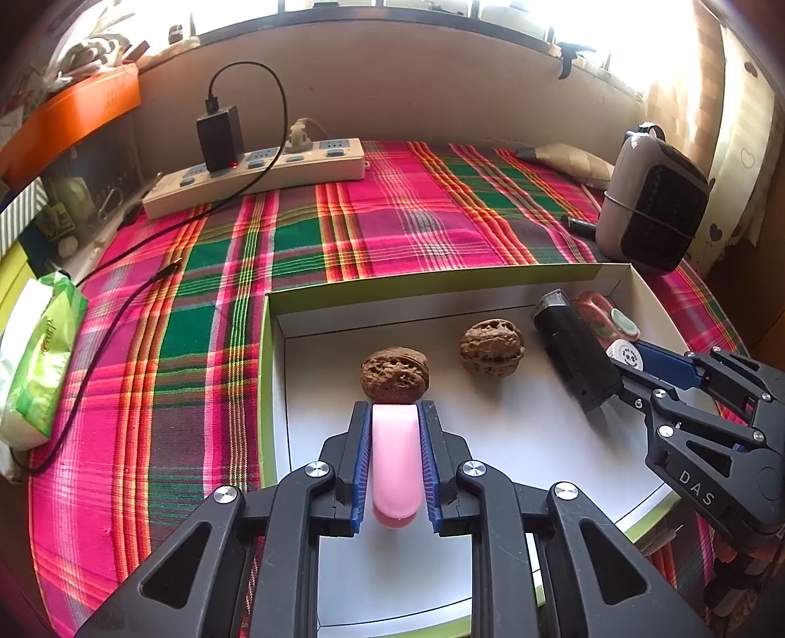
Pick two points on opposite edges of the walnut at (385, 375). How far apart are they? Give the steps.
Actual size ≈ 2.9 cm
Edge pixels: (359, 375), (429, 375)
Size in the image = 429 - 359 = 70 px
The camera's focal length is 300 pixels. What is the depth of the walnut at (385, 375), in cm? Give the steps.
Distance from the camera = focal length × actual size / size in the image = 300 × 2.9 / 70 = 12.4 cm
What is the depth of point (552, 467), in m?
0.12
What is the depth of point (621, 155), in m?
0.17
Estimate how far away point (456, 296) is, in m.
0.16
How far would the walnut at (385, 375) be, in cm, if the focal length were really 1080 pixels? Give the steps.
Distance from the camera = focal length × actual size / size in the image = 1080 × 2.9 / 70 = 44.7 cm
